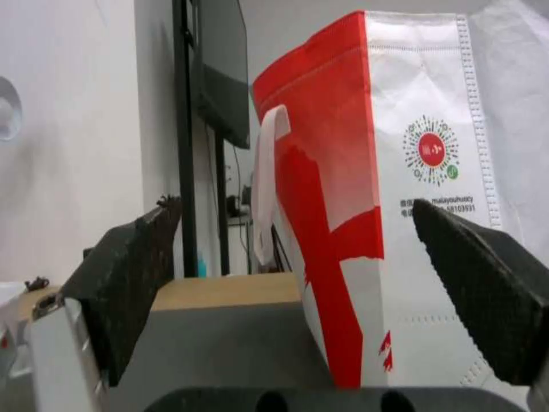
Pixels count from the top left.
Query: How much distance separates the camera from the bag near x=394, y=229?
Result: 22.0 cm
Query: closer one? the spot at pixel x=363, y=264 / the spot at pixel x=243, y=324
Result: the spot at pixel x=363, y=264
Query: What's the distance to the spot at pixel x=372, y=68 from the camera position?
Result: 23.6 cm
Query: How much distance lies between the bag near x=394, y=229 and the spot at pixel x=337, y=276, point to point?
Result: 5.7 cm
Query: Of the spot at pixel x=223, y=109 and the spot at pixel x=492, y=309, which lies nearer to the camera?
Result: the spot at pixel x=492, y=309
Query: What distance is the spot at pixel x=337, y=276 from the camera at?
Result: 24.4 cm
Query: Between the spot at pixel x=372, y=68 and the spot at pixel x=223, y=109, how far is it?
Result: 88.8 cm
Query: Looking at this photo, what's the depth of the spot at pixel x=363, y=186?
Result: 22.8 cm
